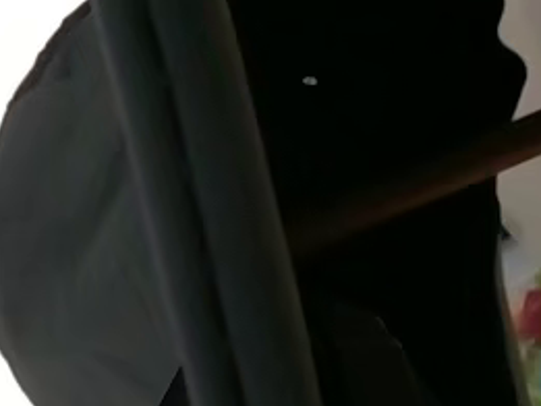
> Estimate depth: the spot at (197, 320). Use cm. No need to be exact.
6 centimetres
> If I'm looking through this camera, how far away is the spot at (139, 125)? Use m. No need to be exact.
0.06 metres
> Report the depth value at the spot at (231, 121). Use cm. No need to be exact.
6 centimetres
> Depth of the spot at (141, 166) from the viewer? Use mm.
64 millimetres
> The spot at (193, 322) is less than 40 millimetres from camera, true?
no
